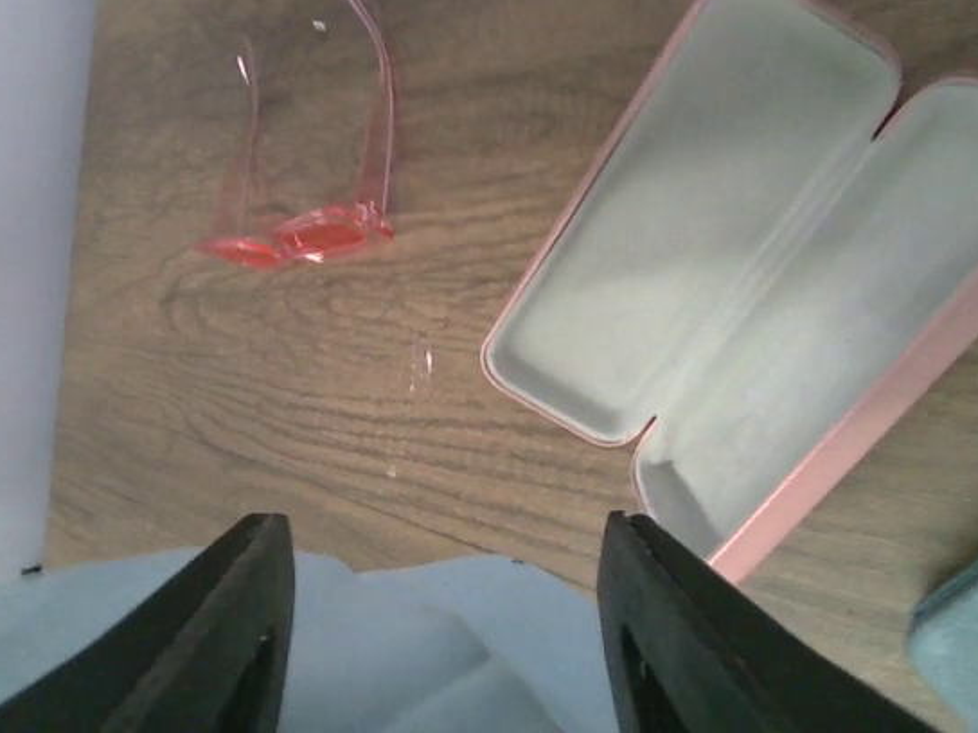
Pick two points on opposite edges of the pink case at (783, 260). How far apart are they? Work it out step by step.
Actual size ≈ 16.3 cm
Endpoints: (638, 493), (898, 79)
Size in the image = √((898 − 638)² + (493 − 79)²) = 489 px
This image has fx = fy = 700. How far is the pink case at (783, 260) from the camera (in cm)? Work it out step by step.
Distance = focal length × actual size ÷ size in the image = 700 × 16.3 ÷ 489 = 23.3 cm
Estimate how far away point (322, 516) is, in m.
0.404
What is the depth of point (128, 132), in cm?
62.8
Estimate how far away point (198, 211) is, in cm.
53.0
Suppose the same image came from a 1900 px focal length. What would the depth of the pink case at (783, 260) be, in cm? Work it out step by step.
Distance = focal length × actual size ÷ size in the image = 1900 × 16.3 ÷ 489 = 63.3 cm
